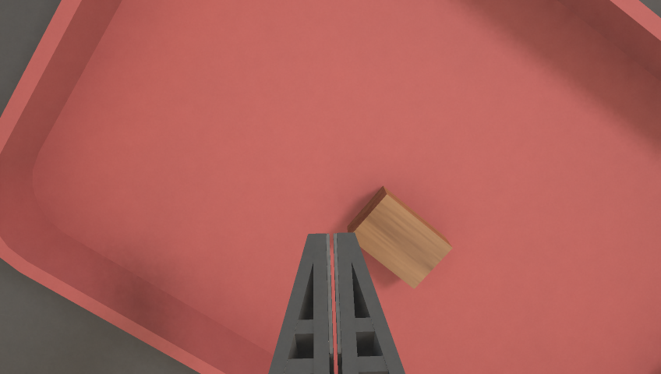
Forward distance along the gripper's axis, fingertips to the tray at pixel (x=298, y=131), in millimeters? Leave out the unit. 82
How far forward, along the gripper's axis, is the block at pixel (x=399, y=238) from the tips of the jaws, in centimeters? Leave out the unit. 4.8
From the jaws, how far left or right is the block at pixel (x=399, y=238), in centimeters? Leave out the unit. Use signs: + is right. 2.7
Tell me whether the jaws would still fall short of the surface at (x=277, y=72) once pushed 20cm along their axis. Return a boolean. false
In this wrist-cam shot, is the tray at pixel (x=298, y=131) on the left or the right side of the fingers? left
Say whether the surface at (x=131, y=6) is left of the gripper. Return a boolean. true
